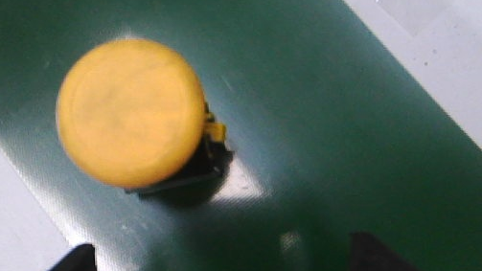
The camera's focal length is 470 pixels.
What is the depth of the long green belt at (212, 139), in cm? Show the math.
Actual span ≈ 14.5 cm
Opposite edges: (74, 241), (365, 28)
Apparent span = √((365 − 74)² + (241 − 28)²) = 361 px
Distance = focal length × actual span ÷ apparent span = 470 × 14.5 ÷ 361 = 18.9 cm
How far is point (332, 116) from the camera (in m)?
0.189
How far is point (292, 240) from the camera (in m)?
0.183
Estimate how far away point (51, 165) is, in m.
0.193
